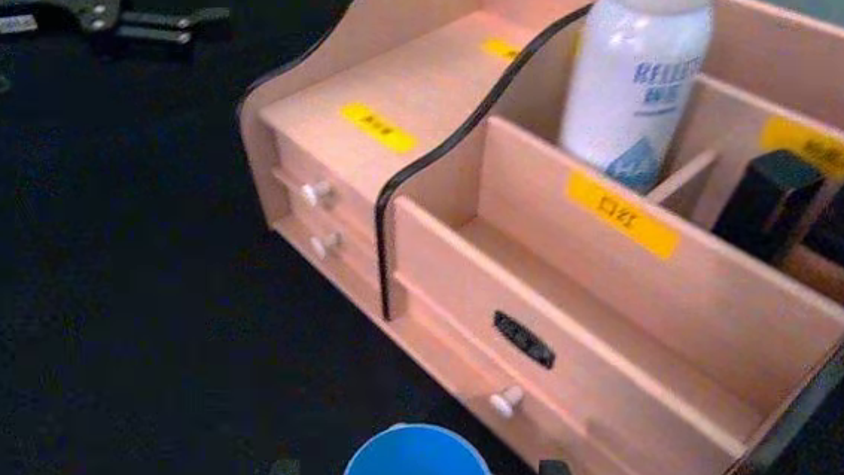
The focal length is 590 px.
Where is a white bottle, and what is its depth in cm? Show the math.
Position in the image: (642, 69)
Opposite edges: (585, 26), (700, 69)
Apparent span = √((700 - 585)² + (69 - 26)²) = 123 px
True span ≈ 4.3 cm
Distance from the camera = focal length × true span / apparent span = 590 × 4.3 / 123 = 20.6 cm
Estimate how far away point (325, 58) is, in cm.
32.0
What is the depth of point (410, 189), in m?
0.255
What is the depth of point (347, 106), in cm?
30.9
